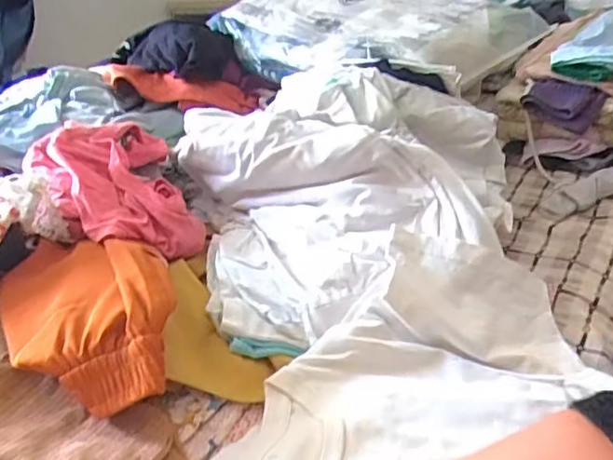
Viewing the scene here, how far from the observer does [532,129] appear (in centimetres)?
95.8

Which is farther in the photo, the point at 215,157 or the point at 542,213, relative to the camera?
the point at 542,213

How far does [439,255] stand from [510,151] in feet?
1.668

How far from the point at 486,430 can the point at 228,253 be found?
320 millimetres

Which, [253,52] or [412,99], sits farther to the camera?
[253,52]

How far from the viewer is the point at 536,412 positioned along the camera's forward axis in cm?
49.1

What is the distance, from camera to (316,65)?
3.318ft

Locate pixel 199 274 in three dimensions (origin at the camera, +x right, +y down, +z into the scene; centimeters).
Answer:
(-12.1, 5.0, 65.4)

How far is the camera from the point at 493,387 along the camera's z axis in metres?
0.514

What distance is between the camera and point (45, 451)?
1.419 feet

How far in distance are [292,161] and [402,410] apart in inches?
11.59

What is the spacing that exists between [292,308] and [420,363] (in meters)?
0.135

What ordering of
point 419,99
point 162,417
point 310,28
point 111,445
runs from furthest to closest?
point 310,28 > point 419,99 > point 162,417 > point 111,445

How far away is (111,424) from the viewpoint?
467 millimetres

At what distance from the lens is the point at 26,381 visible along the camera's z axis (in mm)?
504

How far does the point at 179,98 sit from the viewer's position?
1051 mm

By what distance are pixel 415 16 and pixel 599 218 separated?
1.574 feet

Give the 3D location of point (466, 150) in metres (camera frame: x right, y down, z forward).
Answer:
(0.208, -0.104, 0.753)

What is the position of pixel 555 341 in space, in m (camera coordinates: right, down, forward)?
(0.249, 0.111, 0.578)

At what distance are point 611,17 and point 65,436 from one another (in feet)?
3.817

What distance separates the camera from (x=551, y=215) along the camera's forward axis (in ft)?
2.671

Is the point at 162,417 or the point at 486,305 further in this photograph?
the point at 486,305

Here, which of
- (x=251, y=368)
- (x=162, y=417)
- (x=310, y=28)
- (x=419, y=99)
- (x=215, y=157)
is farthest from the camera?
(x=310, y=28)
